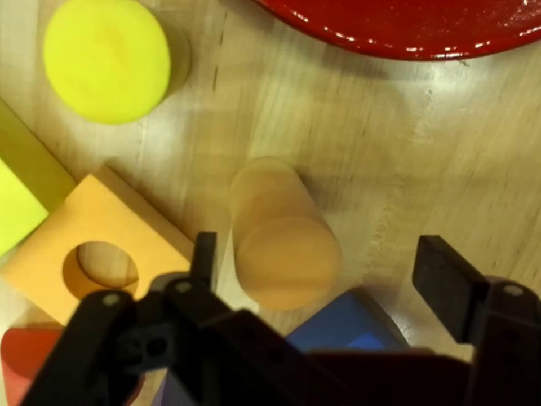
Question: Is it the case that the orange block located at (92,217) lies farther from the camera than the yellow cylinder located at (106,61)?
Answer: yes

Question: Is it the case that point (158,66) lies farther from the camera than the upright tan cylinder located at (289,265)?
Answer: no

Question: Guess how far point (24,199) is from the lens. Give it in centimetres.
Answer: 16.8 cm

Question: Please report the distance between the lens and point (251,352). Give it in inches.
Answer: 3.3 in

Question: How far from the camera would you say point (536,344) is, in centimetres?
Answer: 9.2 cm

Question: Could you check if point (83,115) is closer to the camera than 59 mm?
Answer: no

